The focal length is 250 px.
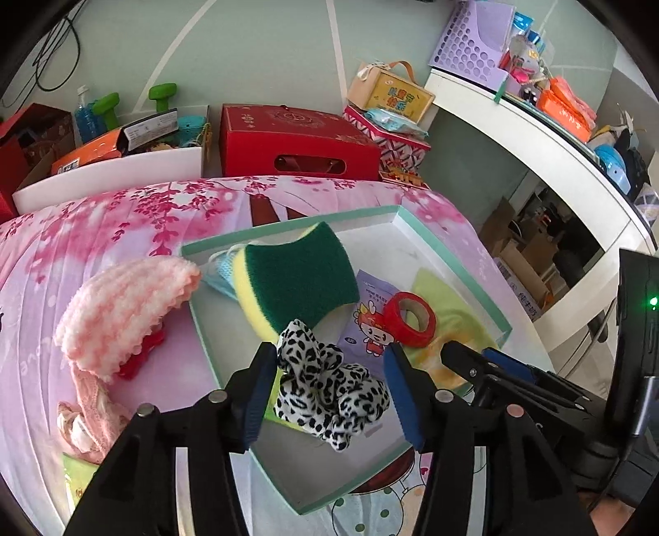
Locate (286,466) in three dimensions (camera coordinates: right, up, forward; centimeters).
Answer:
(-2.9, -12.5, 14.0)

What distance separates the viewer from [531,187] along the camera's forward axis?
1.173 metres

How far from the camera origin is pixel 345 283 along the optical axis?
0.678ft

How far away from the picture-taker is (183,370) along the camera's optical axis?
6.37 inches

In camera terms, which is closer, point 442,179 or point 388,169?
point 388,169

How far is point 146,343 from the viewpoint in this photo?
0.151 metres

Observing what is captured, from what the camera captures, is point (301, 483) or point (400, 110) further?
point (400, 110)

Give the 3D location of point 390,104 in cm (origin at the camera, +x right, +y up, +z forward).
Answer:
(16.7, 48.2, 54.3)

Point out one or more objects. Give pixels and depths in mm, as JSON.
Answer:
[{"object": "teal-rimmed tray", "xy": [450, 259], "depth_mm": 301}, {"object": "leopard-print scrunchie", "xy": [330, 392], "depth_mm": 113}, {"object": "green-and-yellow sponge", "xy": [297, 280], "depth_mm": 172}]

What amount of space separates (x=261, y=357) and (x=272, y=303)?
0.057 meters

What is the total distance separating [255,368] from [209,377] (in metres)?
0.101

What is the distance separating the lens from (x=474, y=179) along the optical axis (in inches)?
42.27

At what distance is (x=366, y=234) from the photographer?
1.048ft

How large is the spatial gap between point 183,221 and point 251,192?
0.104 meters

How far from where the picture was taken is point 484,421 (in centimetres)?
6.4

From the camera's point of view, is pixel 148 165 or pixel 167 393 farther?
pixel 148 165

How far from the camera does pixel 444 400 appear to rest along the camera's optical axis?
72 millimetres

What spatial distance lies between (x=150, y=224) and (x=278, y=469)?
0.913 ft
